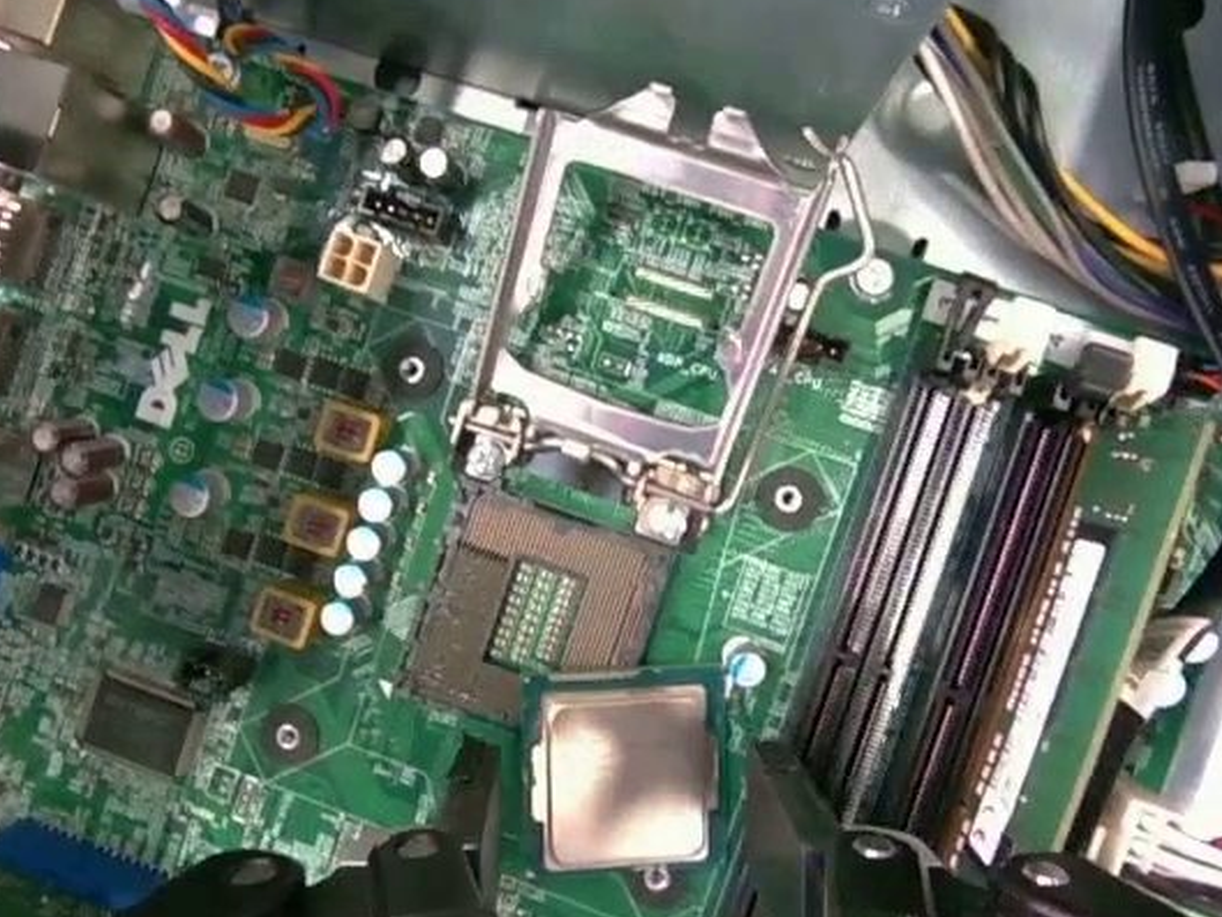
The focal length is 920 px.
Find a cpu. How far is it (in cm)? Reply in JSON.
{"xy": [624, 763], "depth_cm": 16.4}
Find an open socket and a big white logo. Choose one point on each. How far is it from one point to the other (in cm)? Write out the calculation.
Open socket: pixel (539, 613), depth ≈ 17.3 cm
Big white logo: pixel (183, 366), depth ≈ 18.1 cm
Gap across the image ≈ 8.5 cm
Depth gap = 18.1 - 17.3 = 0.8 cm
Total distance = √(gap across the image² + depth gap²) = √(8.5² + 0.8²) = 8.5 cm
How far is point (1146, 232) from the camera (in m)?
0.17
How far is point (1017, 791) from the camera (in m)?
0.14
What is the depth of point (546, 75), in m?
0.17
